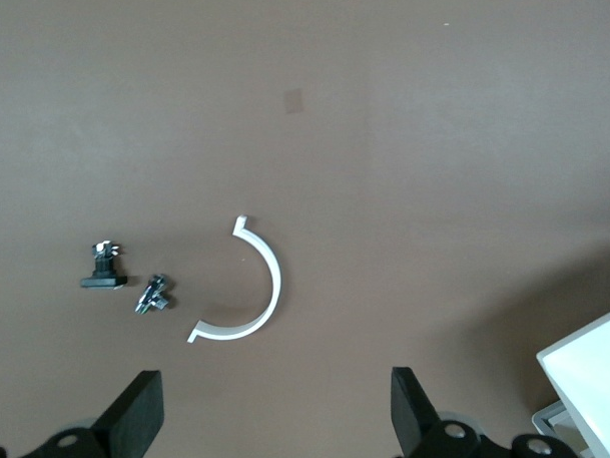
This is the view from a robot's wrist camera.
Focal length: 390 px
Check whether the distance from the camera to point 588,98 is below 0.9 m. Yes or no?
yes
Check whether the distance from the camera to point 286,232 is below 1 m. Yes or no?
yes
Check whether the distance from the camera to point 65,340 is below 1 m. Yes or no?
yes
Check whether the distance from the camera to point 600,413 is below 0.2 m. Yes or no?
no
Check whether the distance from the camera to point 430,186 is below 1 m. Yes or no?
yes
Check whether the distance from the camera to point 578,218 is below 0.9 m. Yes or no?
yes
